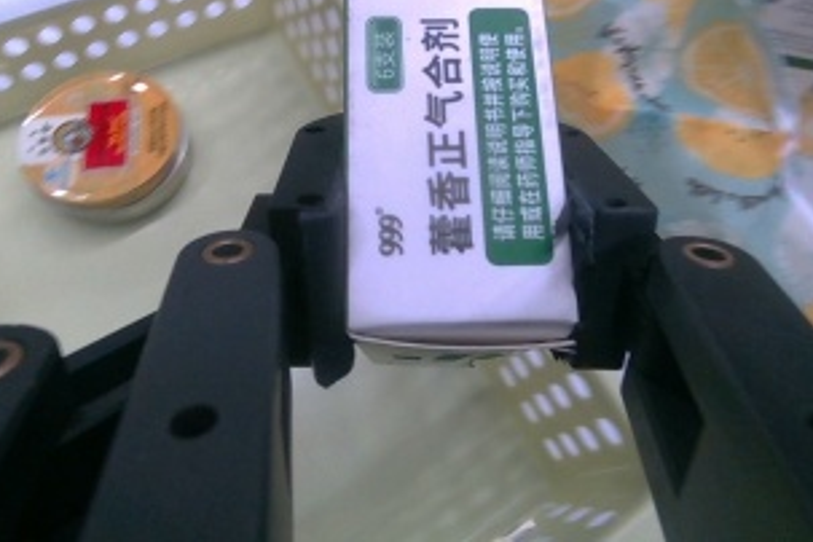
How wide is the round orange-lidded tin, for grasping purposes? Give it in cm. Number only.
=> 7.0
